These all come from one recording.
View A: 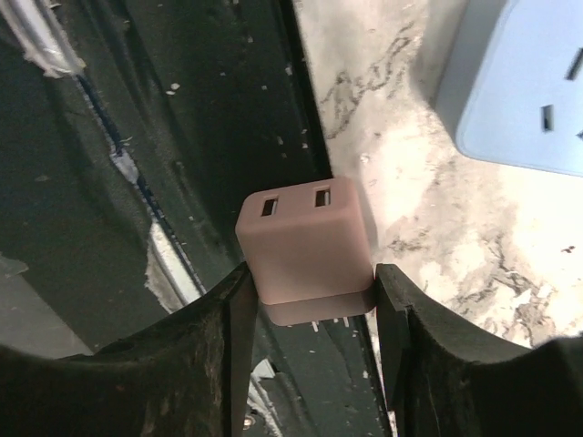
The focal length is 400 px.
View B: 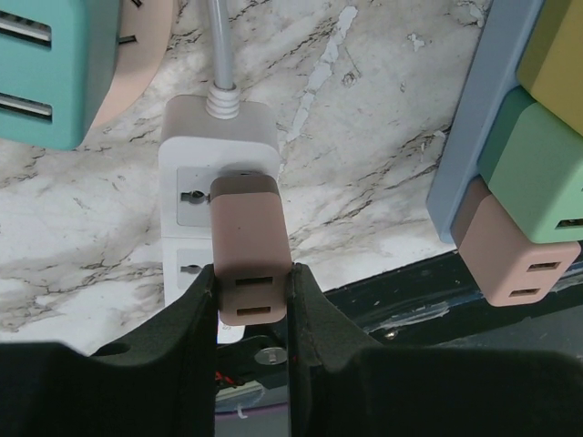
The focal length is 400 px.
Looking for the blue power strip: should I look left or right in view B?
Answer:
right
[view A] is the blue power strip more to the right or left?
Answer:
right
